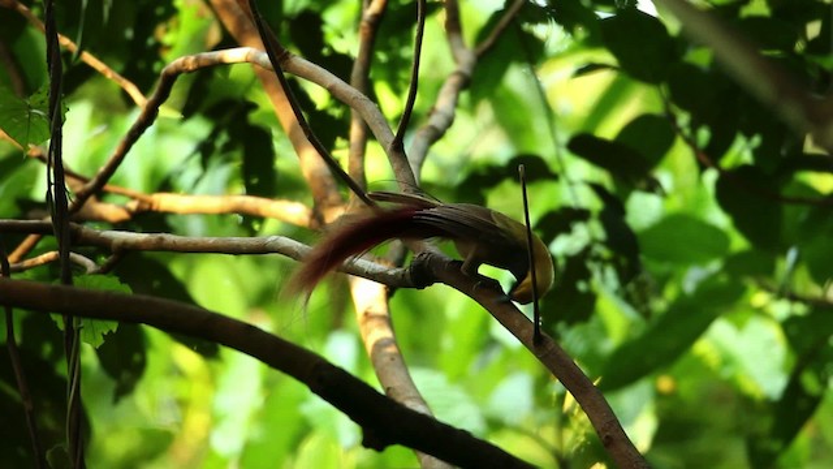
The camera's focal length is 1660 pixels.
**Question:** Edge to edge, how wide is the bird? Report lengths in feet. Number only.
**Answer:** 0.3

